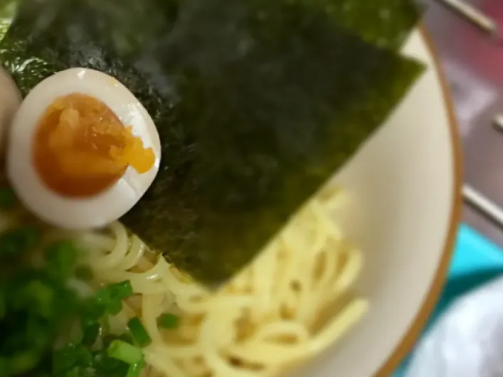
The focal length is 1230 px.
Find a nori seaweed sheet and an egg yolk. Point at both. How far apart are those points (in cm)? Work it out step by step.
Nori seaweed sheet: pixel (255, 124), depth ≈ 37.4 cm
Egg yolk: pixel (85, 147), depth ≈ 34.6 cm
Difference in the image plane ≈ 5.1 cm
Depth difference = 37.4 - 34.6 = 2.8 cm
Total distance = √(difference in the image plane² + depth difference²) = √(5.1² + 2.8²) = 5.8 cm
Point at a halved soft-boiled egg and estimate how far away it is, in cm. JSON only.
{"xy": [81, 149], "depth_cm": 34.5}
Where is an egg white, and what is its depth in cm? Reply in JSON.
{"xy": [107, 197], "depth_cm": 35.5}
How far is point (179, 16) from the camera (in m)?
0.39
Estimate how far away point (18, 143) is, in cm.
35.4
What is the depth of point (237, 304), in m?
0.37
